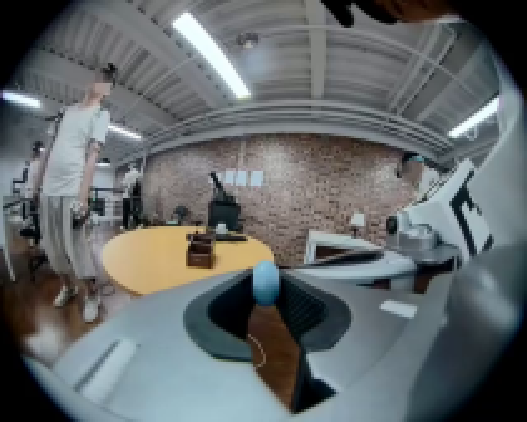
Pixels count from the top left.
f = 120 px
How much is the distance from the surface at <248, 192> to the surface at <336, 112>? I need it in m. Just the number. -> 1.93
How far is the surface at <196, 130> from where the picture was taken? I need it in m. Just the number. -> 2.62
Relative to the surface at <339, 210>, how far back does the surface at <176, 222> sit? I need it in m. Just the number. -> 0.56
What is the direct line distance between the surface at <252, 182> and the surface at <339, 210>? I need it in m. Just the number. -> 1.53
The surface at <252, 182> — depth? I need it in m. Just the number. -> 2.17
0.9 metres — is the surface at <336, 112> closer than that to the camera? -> no
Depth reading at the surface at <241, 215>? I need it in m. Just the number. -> 2.21
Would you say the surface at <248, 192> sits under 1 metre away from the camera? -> no
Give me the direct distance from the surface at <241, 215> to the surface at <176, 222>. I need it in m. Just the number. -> 1.49
